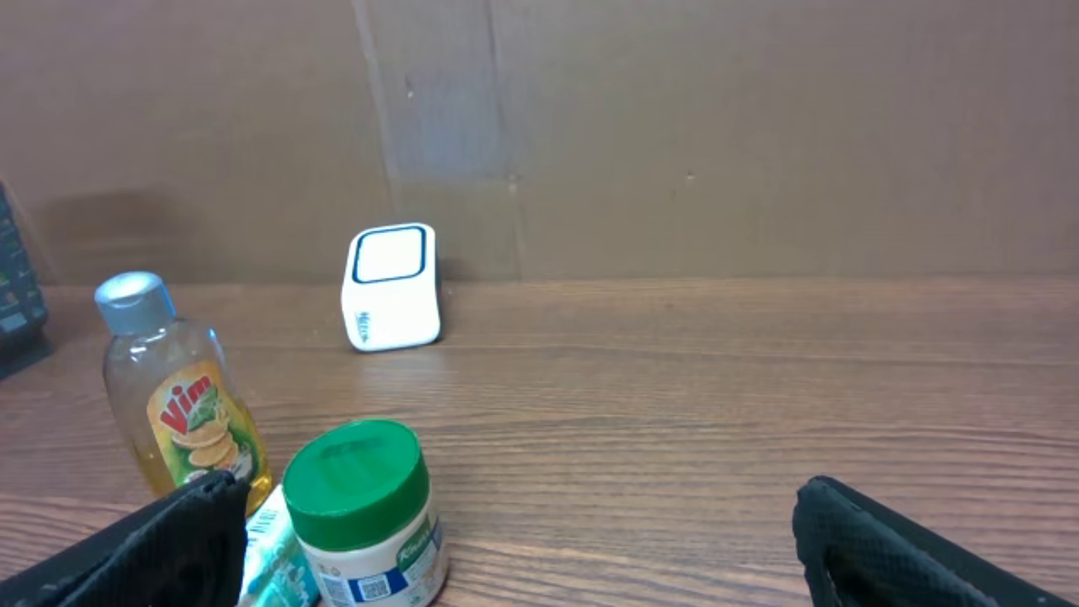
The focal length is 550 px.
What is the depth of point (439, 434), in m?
0.409
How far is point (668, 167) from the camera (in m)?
0.570
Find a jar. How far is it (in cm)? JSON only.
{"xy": [359, 516], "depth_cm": 23.8}
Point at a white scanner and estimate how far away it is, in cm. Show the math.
Location: (391, 289)
Edge pixels: (341, 291), (439, 283)
Span in the image = sqrt((439 - 341)^2 + (291 - 283)^2) = 98 px
Actual span: about 9.4 cm
Depth = focal length * actual span / span in the image = 550 * 9.4 / 98 = 52.8 cm
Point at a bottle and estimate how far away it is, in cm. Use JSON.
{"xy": [177, 397], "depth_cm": 30.3}
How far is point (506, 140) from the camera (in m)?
0.592
